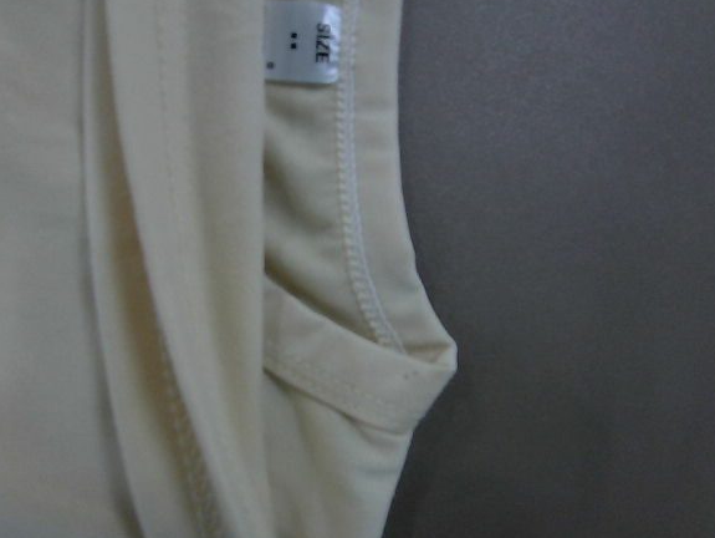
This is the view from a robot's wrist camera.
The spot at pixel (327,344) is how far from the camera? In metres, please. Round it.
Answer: Approx. 0.16 m.
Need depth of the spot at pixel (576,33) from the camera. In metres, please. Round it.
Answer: Approx. 0.17 m.
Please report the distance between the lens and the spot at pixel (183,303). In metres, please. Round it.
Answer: Approx. 0.15 m.
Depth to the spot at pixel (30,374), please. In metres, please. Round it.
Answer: Approx. 0.15 m.
